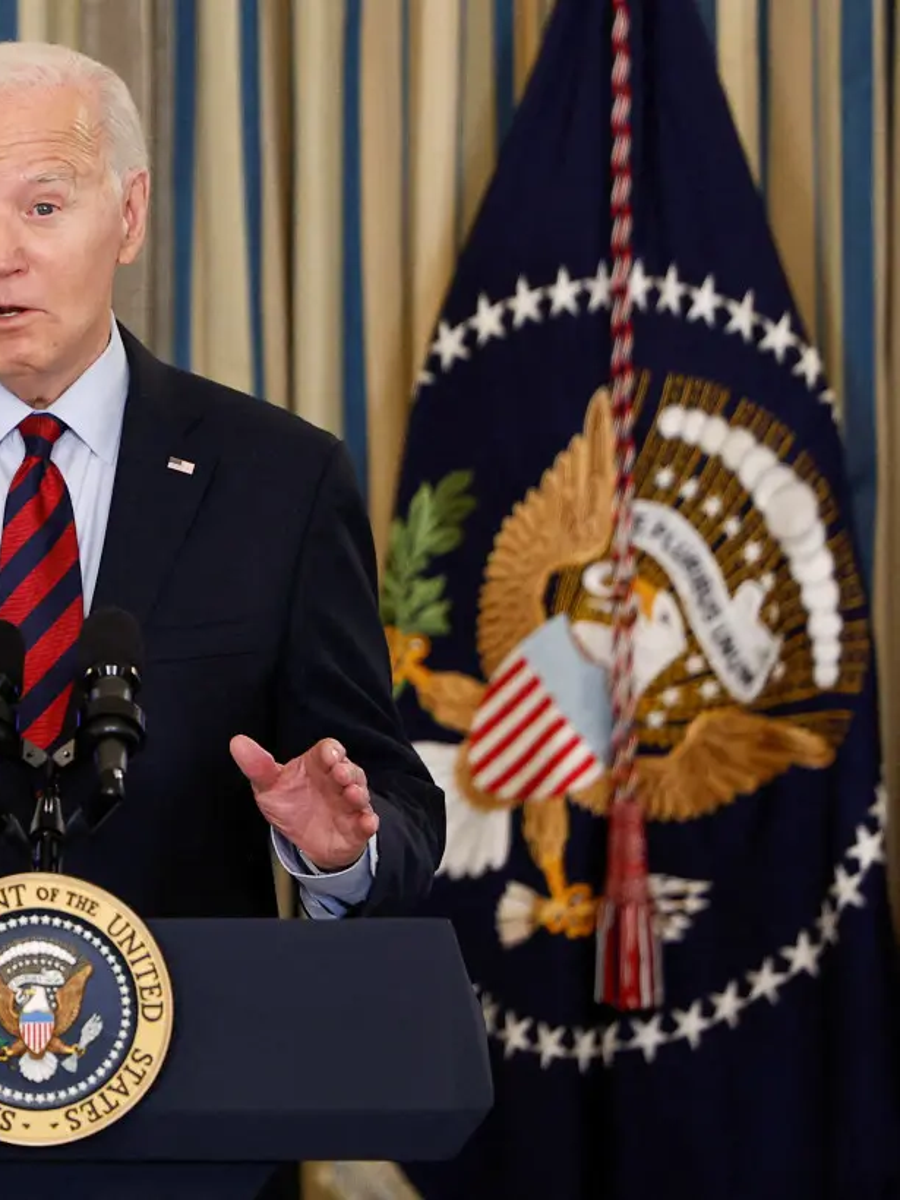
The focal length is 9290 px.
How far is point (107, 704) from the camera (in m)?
6.54
